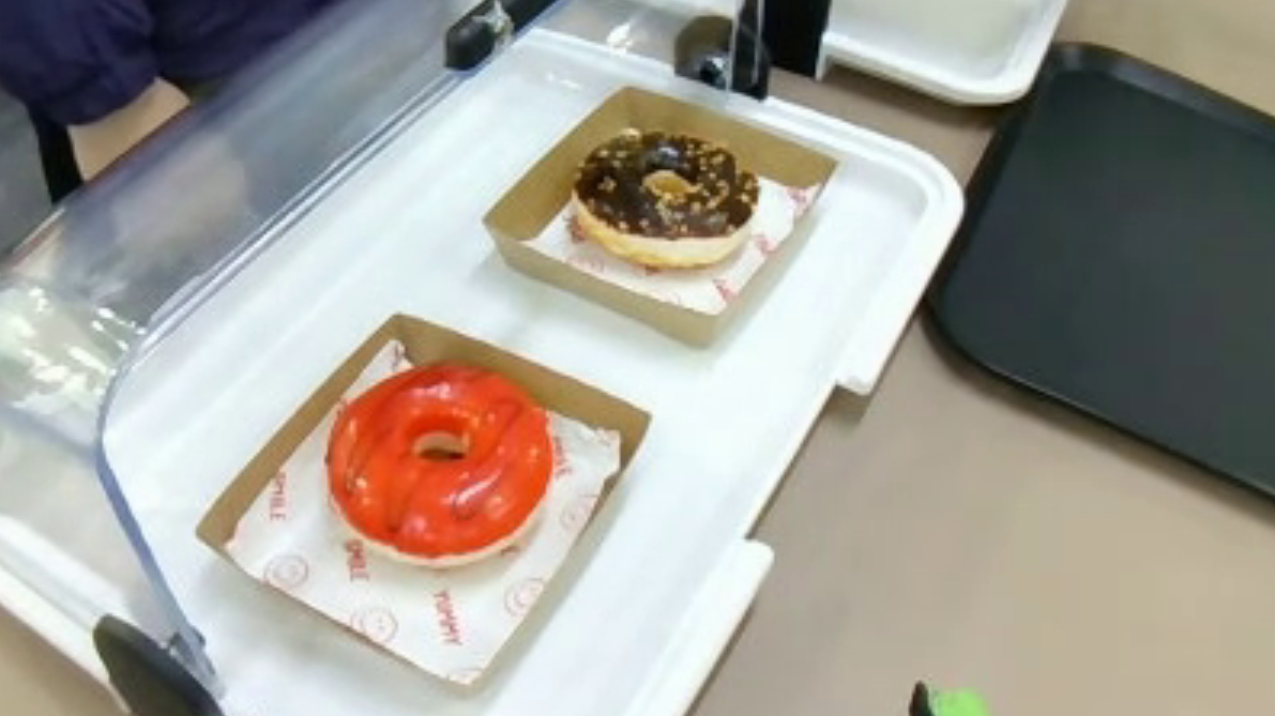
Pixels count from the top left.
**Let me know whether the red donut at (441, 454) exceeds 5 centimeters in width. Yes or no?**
yes

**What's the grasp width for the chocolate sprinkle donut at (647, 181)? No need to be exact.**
around 9 centimeters

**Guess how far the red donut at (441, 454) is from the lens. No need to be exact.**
around 47 centimeters

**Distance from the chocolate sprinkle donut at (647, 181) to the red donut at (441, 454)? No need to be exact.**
around 20 centimeters

